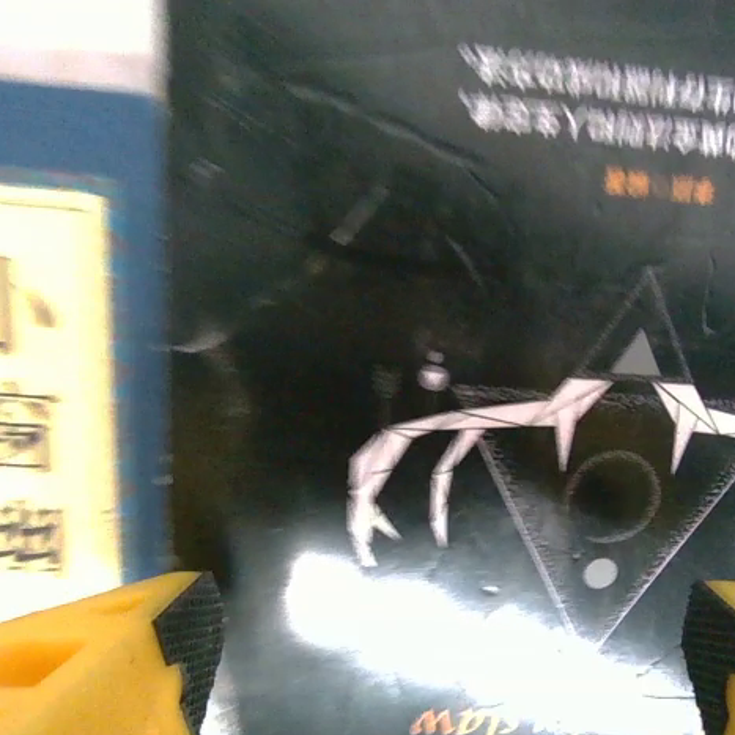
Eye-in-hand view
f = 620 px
Operator: Looking through the camera, which side of the black book at pixel (586,315) does the pale label at pixel (35,315) sit on, right or left?
Robot: Left.
Operator: Would pushing the pale label at pixel (35,315) toward the black book at pixel (586,315) send it rightward in this image?
Robot: Yes.
